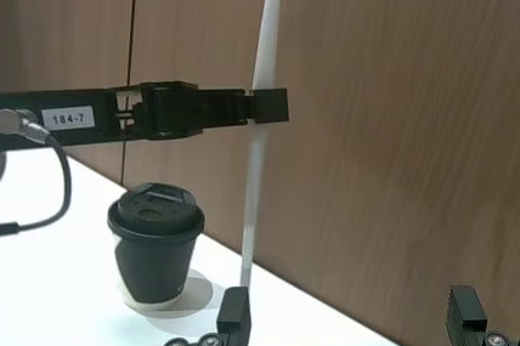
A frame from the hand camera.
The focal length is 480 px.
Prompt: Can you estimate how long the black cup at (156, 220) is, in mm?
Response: My estimate is 119mm.

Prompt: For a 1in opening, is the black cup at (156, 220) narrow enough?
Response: no

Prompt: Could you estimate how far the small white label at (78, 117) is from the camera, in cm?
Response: Its depth is about 21.1cm.

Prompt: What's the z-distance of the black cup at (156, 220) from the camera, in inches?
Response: Depth: 16.8in.

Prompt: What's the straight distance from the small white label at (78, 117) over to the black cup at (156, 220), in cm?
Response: The distance is about 22.5cm.

